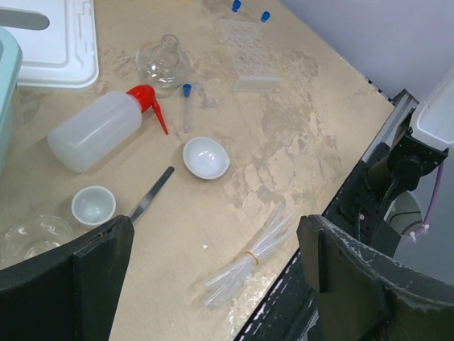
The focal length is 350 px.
Prompt: Could the fingertips reach the smaller white bowl at pixel (206, 157) only by traveling more than 5 inches in a straight line?
Response: Yep.

Prompt: Should the squeeze bottle go left or right, in this view, to end up in line with the gripper?
Response: Right.

Prompt: Using the wrist camera's axes, express the position of the smaller white bowl at pixel (206, 157) relative to the red nozzle at pixel (142, 92) as left/right, up/down and forward/back distances. A rough figure will do.
Response: 3 inches to the right, 3 inches down, 1 inch forward.

